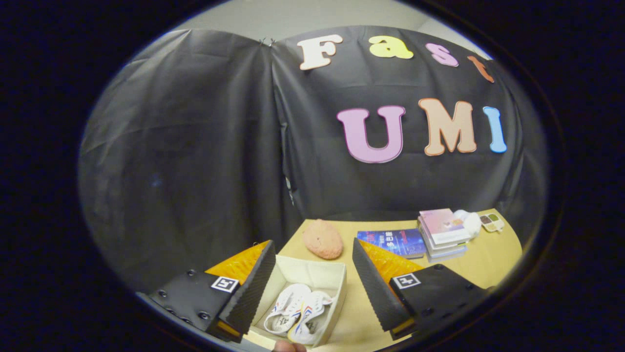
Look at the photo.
From the camera's point of view, is the point at (186, 142) or the point at (266, 147) farther away?
Answer:
the point at (266, 147)
What's farther from the viewpoint: the point at (376, 116) or the point at (262, 167)?
Answer:
the point at (262, 167)
Camera distance of the point at (311, 66)? No need to be exact. Write numbers in words.
Answer:
sixty-seven centimetres
Depth reading at the point at (242, 185)? No need to be exact. Write numbers in words.
Answer:
seventy centimetres
Depth reading at the point at (448, 175)? No need to be exact. Write numbers in words.
Answer:
sixty-three centimetres
how far away is the point at (311, 66) from the point at (376, 116)
No need to be exact. Write numbers in words.
Answer:
forty-nine centimetres
